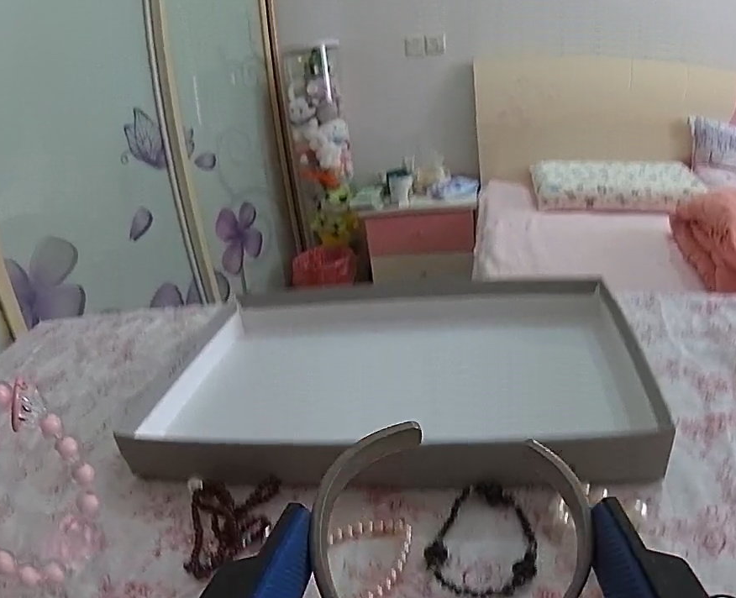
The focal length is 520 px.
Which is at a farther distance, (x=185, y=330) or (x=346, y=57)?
(x=346, y=57)

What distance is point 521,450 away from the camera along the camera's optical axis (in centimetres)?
23.4

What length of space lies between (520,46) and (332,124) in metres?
0.869

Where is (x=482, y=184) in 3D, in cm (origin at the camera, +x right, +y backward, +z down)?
(47.7, -216.0, -50.1)

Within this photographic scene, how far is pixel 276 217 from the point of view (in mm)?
2327

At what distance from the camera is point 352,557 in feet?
0.741

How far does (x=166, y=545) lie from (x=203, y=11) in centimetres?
194.8

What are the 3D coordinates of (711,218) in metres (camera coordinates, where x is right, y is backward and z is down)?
(0.837, -1.081, -0.233)

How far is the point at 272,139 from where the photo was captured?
2275mm

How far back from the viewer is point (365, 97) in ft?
7.334

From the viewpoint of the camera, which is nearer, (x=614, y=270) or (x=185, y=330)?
(x=185, y=330)

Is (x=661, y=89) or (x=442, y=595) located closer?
(x=442, y=595)

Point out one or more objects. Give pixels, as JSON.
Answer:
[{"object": "black bead bracelet", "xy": [482, 545]}, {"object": "grey tray", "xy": [400, 465]}, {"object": "dark red bead bracelet", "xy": [218, 520]}, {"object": "wardrobe", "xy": [34, 127]}, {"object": "pink pearl bracelet", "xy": [370, 571]}]

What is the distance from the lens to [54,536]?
0.866 feet

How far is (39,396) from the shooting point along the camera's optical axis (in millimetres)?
444

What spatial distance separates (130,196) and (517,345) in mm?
1360

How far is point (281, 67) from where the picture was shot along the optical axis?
86.12 inches

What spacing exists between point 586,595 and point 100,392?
424 millimetres
